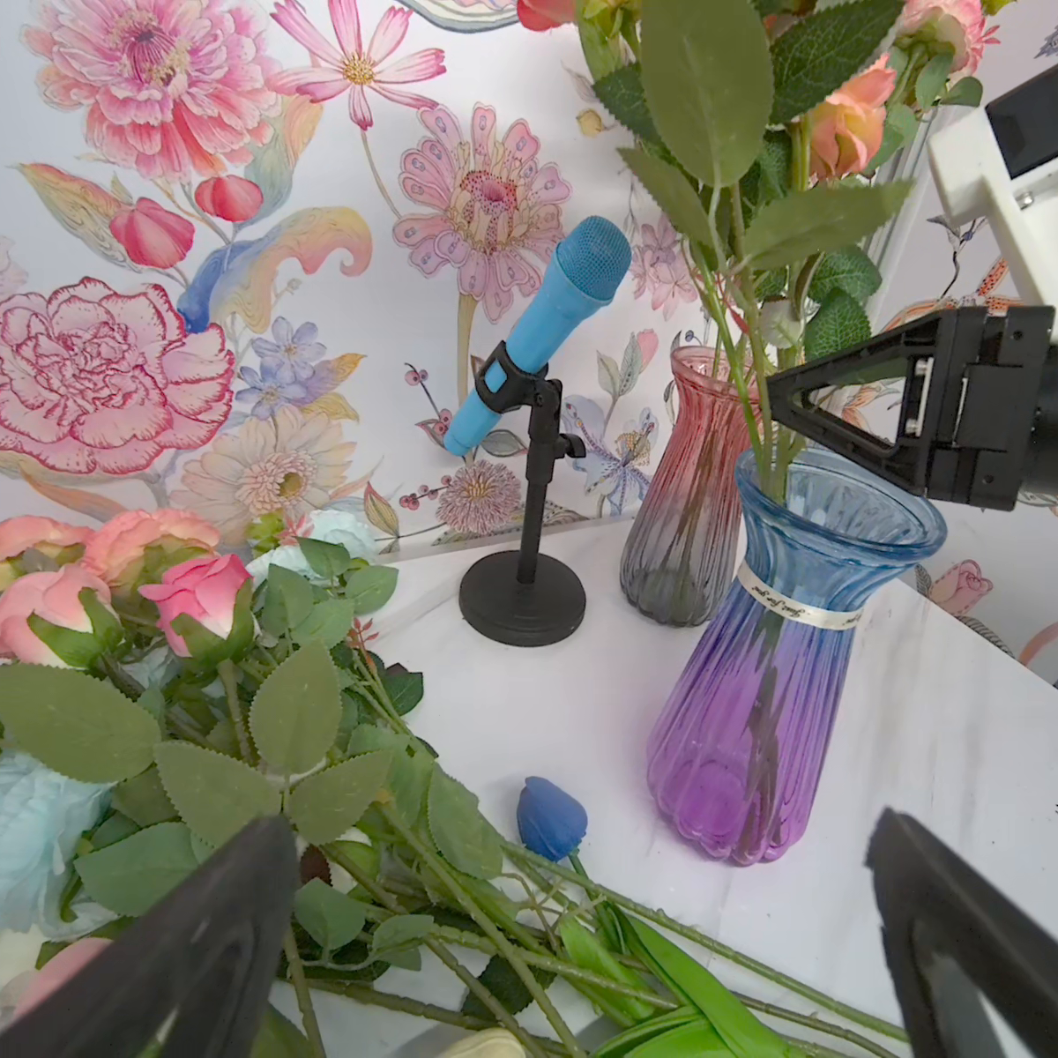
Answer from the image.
Does moving the pink vase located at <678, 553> to where the blue bud located at <549, 813> is mean moving it farther from the camera or closer to the camera? -> closer
Which direction, right or left, gets the pink vase over to the pink bud located at <226, 196>? -> left
Based on the photo, is the blue bud located at <549, 813> too wide to grip with fingers that open to 2 centimeters? -> yes
in the picture, is the pink vase down or up relative to the blue bud located at <549, 813>? -> up
Judging by the photo, is the pink bud located at <226, 196> more to the left or more to the right than the blue bud located at <549, 813>? -> left
Does the pink vase need to move down or up in the image so that it reaches the pink bud located at <226, 196>? -> up
